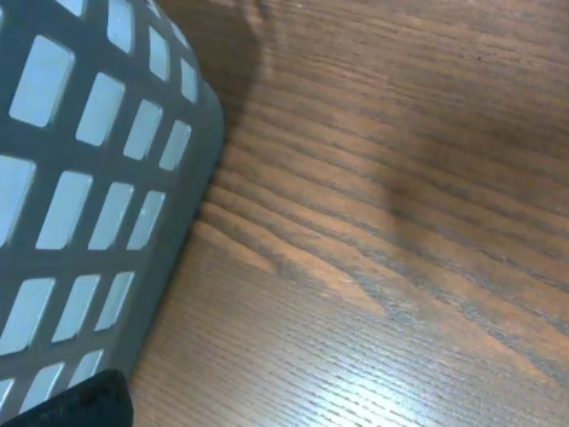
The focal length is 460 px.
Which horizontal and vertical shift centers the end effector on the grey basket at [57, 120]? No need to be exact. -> Left 0.08 metres; up 0.05 metres.
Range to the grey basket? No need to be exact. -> 0.12 metres.
